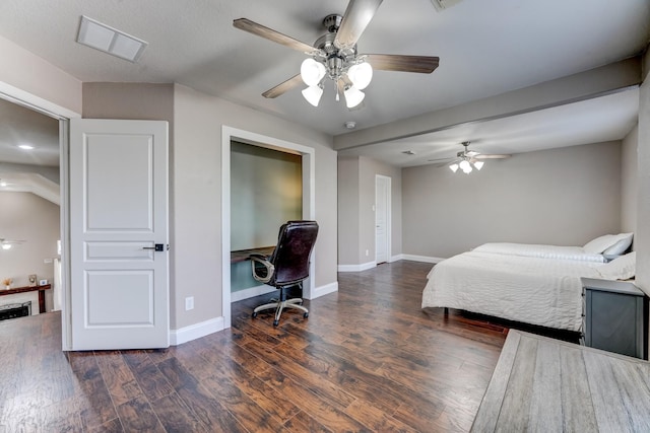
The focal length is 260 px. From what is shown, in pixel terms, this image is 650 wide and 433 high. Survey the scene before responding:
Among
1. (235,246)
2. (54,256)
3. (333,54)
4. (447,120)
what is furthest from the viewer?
(54,256)

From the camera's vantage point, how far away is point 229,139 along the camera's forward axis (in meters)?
2.84

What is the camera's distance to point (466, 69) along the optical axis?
223 cm

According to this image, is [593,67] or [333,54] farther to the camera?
[593,67]

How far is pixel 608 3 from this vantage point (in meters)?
1.53

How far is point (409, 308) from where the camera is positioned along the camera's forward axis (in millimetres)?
3357

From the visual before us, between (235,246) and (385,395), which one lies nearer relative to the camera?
(385,395)

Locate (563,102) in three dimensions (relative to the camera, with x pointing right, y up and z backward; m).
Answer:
(2.18, 1.04, -2.42)

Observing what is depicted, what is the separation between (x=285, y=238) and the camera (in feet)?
9.25

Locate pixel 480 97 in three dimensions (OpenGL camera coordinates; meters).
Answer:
(1.62, 1.24, -2.75)

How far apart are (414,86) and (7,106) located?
4.00 meters

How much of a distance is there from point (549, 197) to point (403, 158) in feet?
9.04

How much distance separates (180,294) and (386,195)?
16.3 feet

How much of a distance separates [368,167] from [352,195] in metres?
0.74

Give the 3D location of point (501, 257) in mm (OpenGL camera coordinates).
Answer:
(2395, -552, -3592)

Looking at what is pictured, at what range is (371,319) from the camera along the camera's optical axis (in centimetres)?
303

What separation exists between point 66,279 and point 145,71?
196cm

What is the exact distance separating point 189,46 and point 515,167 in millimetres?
5821

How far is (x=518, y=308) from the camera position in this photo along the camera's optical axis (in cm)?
266

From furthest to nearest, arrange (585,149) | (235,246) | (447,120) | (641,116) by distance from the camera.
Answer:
(585,149), (235,246), (447,120), (641,116)

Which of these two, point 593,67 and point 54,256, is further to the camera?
point 54,256

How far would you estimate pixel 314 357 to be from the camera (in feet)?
7.39

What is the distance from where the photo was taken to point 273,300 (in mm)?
3693
